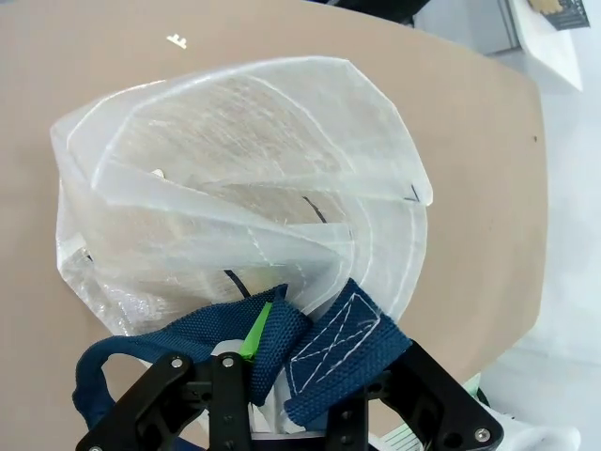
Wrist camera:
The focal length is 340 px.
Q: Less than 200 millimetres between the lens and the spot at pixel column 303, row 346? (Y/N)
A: Y
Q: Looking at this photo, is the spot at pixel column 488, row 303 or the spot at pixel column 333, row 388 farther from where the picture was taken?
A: The spot at pixel column 488, row 303
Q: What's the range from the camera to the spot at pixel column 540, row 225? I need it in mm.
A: About 634 millimetres
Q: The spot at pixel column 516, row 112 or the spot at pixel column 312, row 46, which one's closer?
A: The spot at pixel column 312, row 46
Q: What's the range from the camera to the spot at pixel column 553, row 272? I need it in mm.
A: About 1075 millimetres
